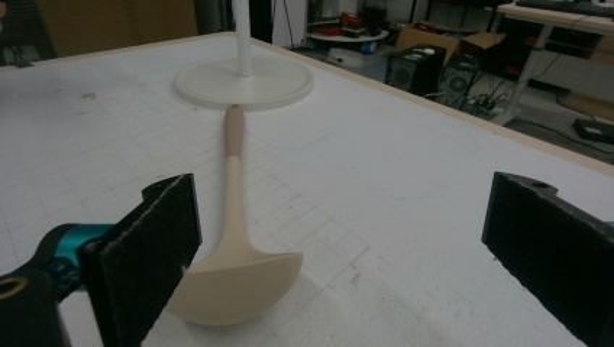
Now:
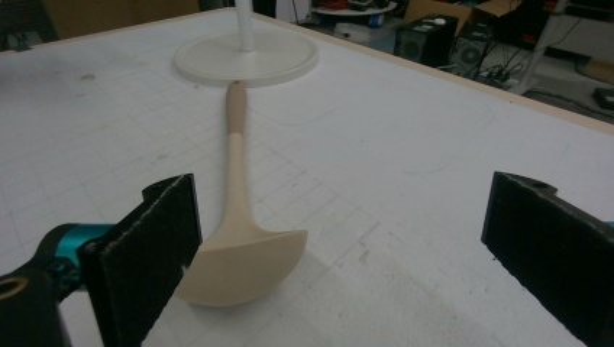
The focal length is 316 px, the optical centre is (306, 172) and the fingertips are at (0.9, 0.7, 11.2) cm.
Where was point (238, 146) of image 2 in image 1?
[235, 168]
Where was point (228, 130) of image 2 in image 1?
[225, 153]
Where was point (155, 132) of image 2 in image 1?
[154, 152]
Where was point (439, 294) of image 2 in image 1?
[426, 317]
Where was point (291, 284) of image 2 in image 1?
[285, 305]
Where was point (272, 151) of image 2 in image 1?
[269, 174]
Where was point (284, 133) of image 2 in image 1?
[280, 157]
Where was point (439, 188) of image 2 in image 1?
[427, 214]
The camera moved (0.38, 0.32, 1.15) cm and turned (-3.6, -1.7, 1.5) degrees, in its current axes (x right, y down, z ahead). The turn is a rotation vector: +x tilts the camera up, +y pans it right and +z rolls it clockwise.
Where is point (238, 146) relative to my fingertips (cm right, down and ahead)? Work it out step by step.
Same point in image 1: (235, 168)
Lens distortion: small
Corrected for the turn = (235, 168) rotated by (3.6, 1.7, -1.5) degrees = (244, 150)
Parallax in x = 244 - 238 = 6 px, too small to triangulate
Depth by eye ~ 27.6 cm
Right of the camera = (x - centre x) * depth / focal length = (238 - 306) * 27.6 / 316 = -5.9 cm
Down from the camera = (y - centre y) * depth / focal length = (146 - 172) * 27.6 / 316 = -2.3 cm
From the fingertips = (right, down, depth) - fingertips = (-5.9, -2.3, 27.6) - (0.9, 0.7, 11.2) = (-6.8, -3.0, 16.4) cm
Would the fingertips close on that exact spot? no
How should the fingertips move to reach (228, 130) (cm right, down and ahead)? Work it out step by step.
Same point in image 1: (225, 153)
Lens distortion: small
Corrected for the turn = (225, 153) rotated by (3.6, 1.7, -1.5) degrees = (234, 135)
Parallax in x = 234 - 228 = 6 px, too small to triangulate
Depth by eye ~ 30.0 cm
Right of the camera = (x - centre x) * depth / focal length = (228 - 306) * 30.0 / 316 = -7.4 cm
Down from the camera = (y - centre y) * depth / focal length = (130 - 172) * 30.0 / 316 = -4.0 cm
From the fingertips = (right, down, depth) - fingertips = (-7.4, -4.0, 30.0) - (0.9, 0.7, 11.2) = (-8.3, -4.7, 18.8) cm
Would the fingertips close on that exact spot? no
